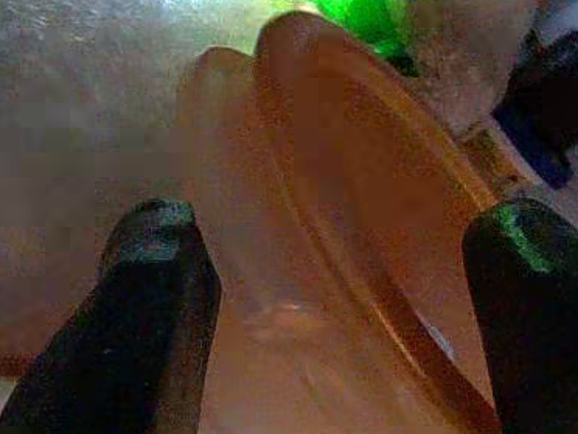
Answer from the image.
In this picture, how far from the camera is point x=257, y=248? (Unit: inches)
3.3 inches
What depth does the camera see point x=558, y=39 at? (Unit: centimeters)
42.1 centimeters
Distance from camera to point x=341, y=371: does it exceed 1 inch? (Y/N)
Y
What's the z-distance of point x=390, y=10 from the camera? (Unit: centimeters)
32.4 centimeters
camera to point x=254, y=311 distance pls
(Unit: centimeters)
8.1 centimeters
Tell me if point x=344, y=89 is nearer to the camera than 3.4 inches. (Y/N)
N
